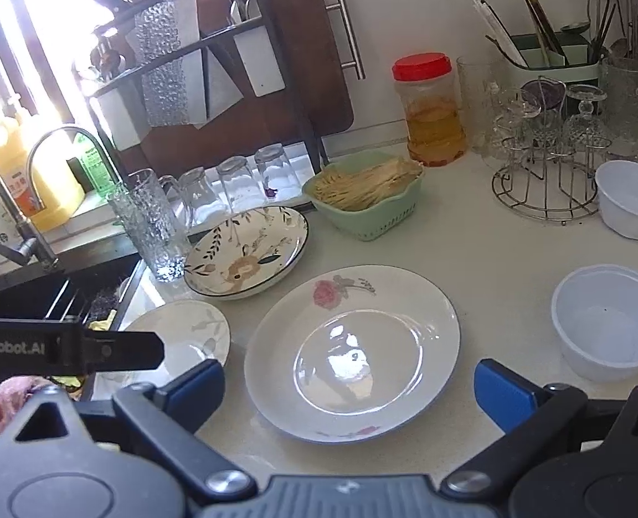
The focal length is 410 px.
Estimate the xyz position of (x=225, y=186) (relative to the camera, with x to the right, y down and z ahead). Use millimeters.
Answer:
(-154, -118, 651)

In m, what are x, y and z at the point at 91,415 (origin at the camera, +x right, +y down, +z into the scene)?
(-0.053, 0.036, 0.078)

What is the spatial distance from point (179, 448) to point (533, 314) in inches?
14.83

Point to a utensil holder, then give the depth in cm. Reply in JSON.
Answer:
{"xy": [548, 55], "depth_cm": 51.1}

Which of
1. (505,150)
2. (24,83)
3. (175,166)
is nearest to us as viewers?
(505,150)

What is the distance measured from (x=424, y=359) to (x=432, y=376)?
26 mm

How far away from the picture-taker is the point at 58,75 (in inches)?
28.67

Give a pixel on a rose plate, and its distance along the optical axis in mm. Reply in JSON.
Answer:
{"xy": [351, 351], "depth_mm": 387}

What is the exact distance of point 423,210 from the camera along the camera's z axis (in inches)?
20.97

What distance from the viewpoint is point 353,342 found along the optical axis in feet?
1.293

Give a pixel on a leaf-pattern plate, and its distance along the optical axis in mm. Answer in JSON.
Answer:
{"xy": [183, 338], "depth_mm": 472}

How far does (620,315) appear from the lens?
312mm

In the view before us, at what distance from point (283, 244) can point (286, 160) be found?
151 mm

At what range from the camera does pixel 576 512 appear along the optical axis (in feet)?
0.130

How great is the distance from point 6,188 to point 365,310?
30.80 inches

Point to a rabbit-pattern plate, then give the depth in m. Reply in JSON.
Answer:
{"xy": [246, 252], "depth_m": 0.568}

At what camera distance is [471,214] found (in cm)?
50.0

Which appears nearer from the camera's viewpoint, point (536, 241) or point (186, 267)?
point (536, 241)

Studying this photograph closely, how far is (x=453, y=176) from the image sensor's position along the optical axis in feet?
1.897

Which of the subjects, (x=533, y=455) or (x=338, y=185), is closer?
(x=533, y=455)

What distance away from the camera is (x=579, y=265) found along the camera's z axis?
381 millimetres
